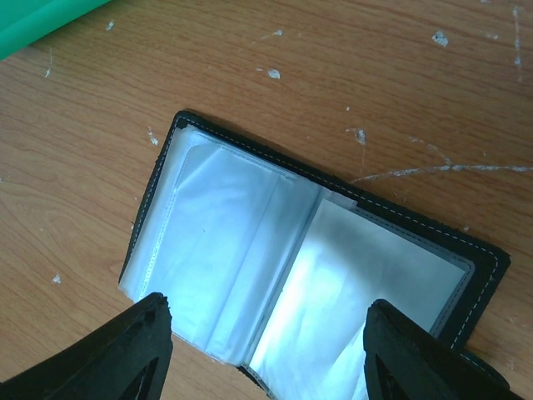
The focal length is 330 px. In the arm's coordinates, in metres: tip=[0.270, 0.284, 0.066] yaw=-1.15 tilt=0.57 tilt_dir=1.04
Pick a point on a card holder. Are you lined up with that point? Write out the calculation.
Card holder: at (271, 256)
Spot straight below the gripper: (308, 272)
Error right in the picture ≈ -0.017 m
Error up in the picture ≈ 0.006 m
Picture right, in the arm's axes = (cos(yaw), sin(yaw)) = (cos(-1.15), sin(-1.15)) = (0.408, -0.913)
Picture up, in the arm's axes = (-sin(yaw), cos(yaw)) = (0.913, 0.408)
Move = error right · picture right + error up · picture up = -0.017 · (0.408, -0.913) + 0.006 · (0.913, 0.408) = (-0.001, 0.018) m
Goal = tip + move = (0.270, 0.284) + (-0.001, 0.018) = (0.269, 0.302) m
Length of the move = √((-0.001)² + 0.018²) = 0.018 m
Lined up (within 0.02 m)? 0.018 < 0.02, so yes
